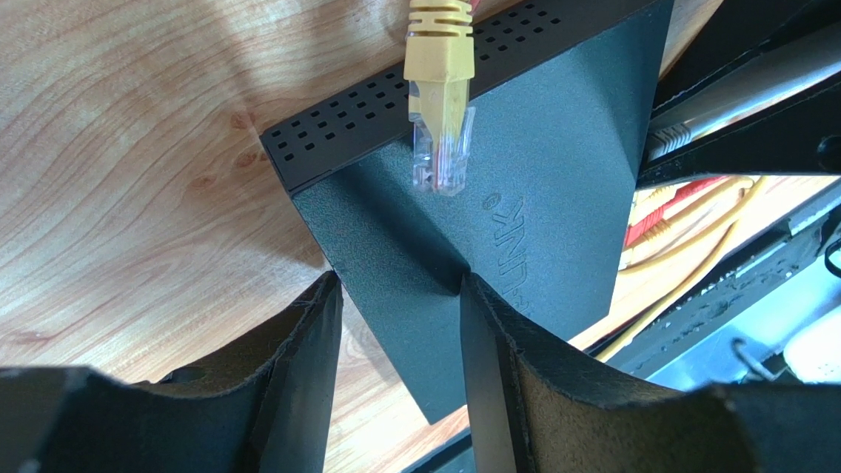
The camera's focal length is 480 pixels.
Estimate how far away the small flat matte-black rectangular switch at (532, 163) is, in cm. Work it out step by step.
Actual size ~ 9.8 cm
Edges: (342, 281), (655, 88)
Size in the image = sqrt((655 - 342)**2 + (281 - 88)**2) = 368 px
Depth = focal length * actual size / size in the image = 480 * 9.8 / 368 = 12.8 cm
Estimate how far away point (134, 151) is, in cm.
10.2
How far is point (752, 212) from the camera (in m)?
0.309
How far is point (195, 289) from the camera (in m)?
0.135
